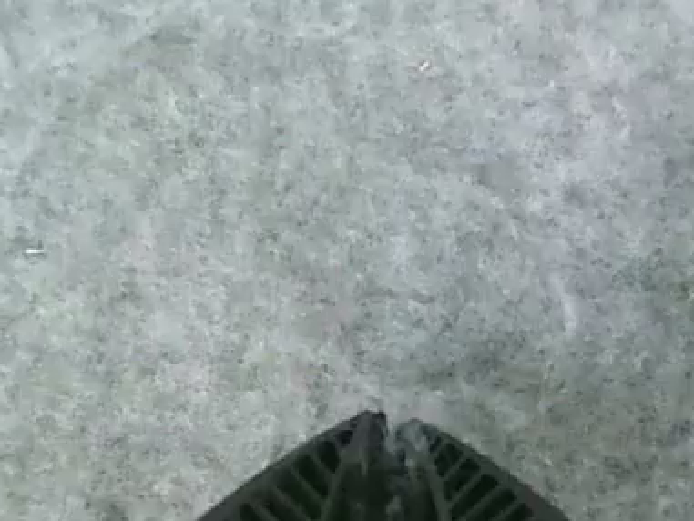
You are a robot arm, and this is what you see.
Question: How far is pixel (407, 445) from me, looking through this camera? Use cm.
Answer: 12.3 cm

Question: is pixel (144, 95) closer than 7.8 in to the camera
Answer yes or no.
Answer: Yes

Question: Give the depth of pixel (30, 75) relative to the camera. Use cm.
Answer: 16.1 cm

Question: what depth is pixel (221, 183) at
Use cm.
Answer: 15.0 cm

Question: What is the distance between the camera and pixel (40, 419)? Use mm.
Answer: 148 mm

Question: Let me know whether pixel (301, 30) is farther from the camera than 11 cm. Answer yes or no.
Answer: Yes

